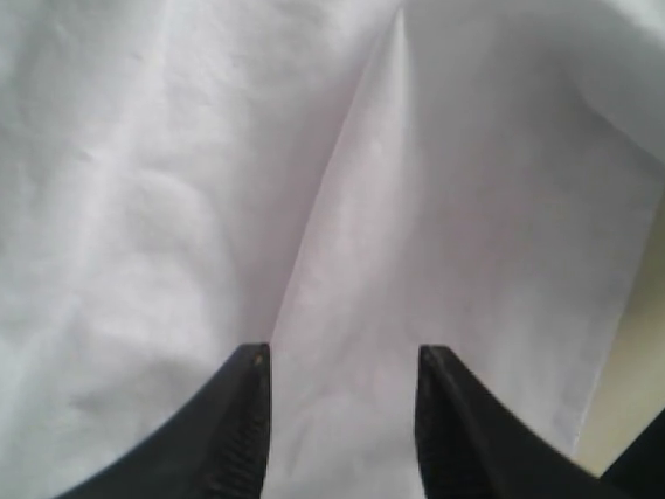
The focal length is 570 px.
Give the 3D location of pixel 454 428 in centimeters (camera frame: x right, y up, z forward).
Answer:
(1.9, -2.8, 9.1)

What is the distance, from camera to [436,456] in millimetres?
102

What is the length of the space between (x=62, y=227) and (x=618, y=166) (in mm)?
210

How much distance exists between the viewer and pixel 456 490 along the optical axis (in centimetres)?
9.0

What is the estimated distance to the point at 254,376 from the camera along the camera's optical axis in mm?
101

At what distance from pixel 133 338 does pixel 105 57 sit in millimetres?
93

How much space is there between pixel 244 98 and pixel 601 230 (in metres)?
0.151

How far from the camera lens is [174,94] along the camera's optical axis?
7.64 inches

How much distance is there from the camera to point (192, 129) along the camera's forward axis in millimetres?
196

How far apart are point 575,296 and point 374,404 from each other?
0.310ft

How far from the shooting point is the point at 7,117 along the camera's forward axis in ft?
0.612

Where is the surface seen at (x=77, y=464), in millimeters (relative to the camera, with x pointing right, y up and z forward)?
(-87, -73, 202)

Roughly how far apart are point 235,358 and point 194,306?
103 millimetres

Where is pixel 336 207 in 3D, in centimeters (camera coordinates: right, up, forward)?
(0.1, 1.5, 20.7)

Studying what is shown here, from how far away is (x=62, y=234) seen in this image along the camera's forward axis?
194 mm

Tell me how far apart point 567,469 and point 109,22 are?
7.10 inches

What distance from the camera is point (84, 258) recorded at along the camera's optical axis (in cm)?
19.7

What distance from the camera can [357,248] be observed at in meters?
0.212
